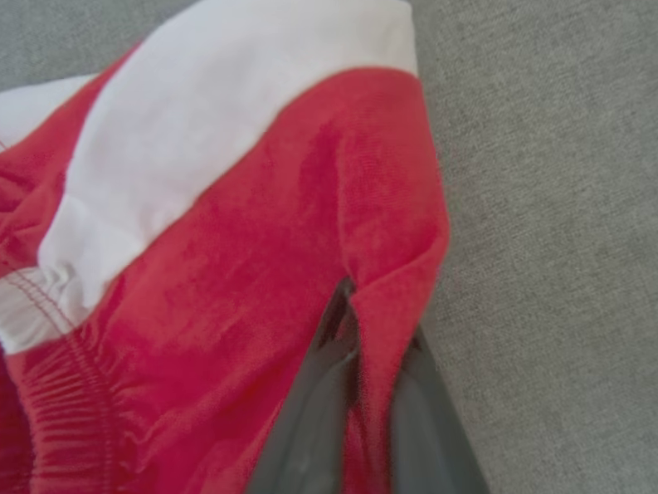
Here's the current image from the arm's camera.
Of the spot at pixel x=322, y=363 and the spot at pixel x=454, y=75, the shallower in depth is the spot at pixel x=322, y=363.
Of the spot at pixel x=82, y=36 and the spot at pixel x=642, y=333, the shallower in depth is the spot at pixel x=642, y=333.
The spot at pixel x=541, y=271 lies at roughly 0.12 m from the camera.
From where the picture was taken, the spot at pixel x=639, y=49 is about 0.11 m away.
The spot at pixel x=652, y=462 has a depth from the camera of 0.11 m.
